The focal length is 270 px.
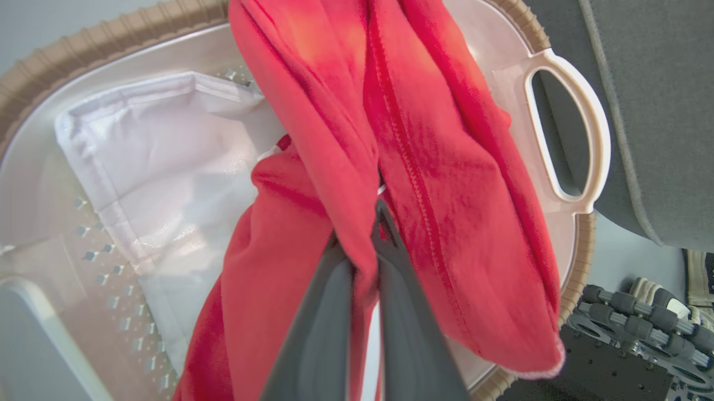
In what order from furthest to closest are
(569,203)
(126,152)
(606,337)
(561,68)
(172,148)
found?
(606,337) → (569,203) → (561,68) → (172,148) → (126,152)

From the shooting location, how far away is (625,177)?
28.8 centimetres

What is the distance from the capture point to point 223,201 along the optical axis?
0.18 m

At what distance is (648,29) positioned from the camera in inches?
8.52

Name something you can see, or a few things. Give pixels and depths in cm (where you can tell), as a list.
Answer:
- basket (84,50): 8.3 cm
- clothing (435,145)

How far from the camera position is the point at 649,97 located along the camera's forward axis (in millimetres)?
238

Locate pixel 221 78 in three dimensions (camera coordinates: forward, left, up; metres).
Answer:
(0.132, 0.068, 0.056)

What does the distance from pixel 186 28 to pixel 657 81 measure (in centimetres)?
36.1

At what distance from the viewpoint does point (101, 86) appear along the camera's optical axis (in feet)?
0.31

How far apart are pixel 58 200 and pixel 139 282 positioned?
65 millimetres

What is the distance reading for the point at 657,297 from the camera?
2.670 ft

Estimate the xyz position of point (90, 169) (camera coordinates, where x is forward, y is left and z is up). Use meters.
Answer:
(0.108, 0.112, 0.010)

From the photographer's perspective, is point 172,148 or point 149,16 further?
point 172,148

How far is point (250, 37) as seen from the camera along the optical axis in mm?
100

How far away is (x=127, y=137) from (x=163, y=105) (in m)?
0.02

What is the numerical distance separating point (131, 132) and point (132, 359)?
0.352 feet

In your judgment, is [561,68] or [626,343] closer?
[561,68]

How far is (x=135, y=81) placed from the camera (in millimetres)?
102
